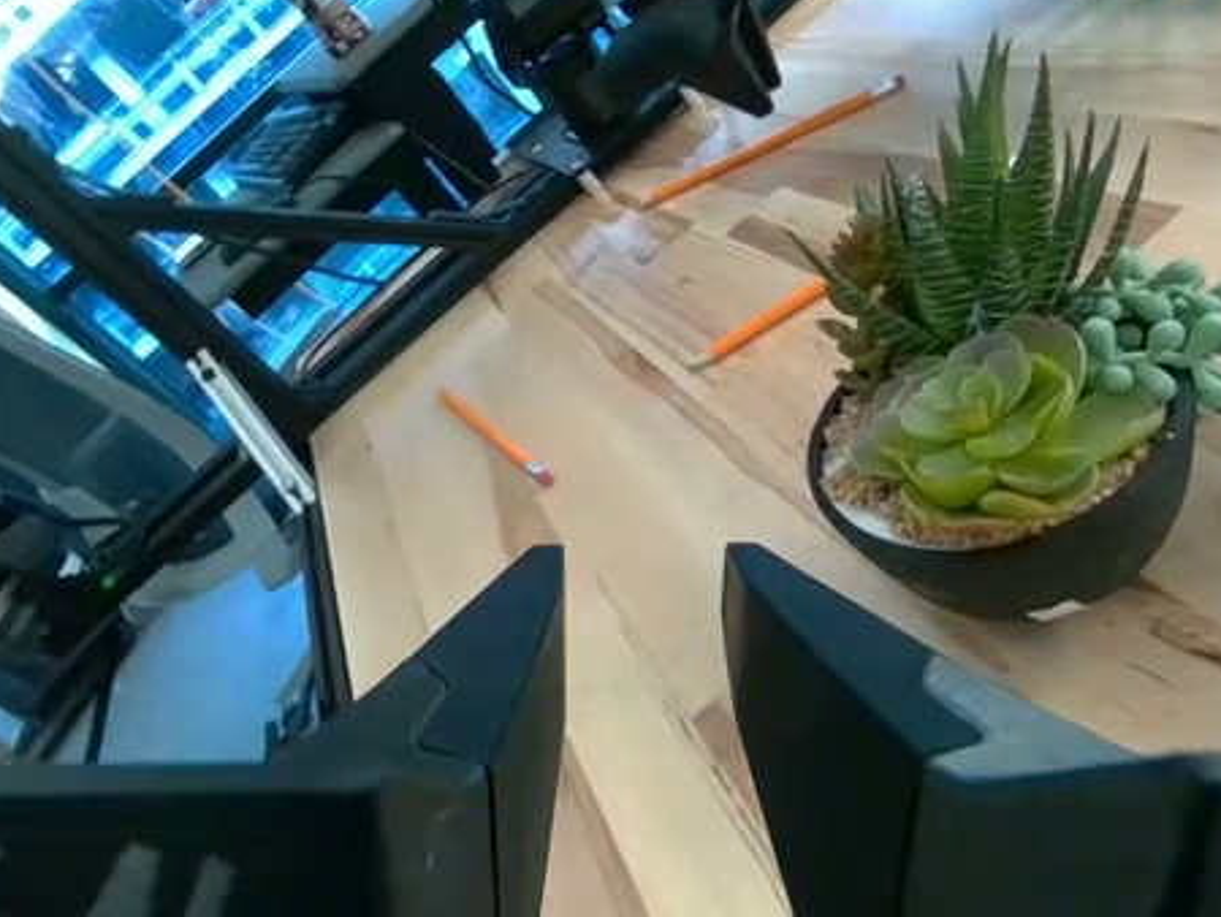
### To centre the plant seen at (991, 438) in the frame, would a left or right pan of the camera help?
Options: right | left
right

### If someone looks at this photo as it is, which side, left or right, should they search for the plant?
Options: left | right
right

